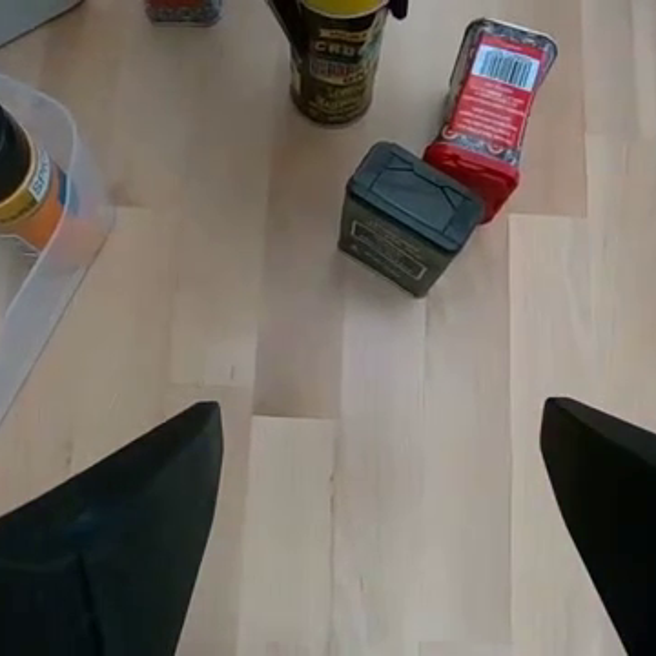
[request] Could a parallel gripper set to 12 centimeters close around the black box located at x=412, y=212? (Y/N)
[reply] Y.
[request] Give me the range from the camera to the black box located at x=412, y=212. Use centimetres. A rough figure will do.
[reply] 26 centimeters or so.
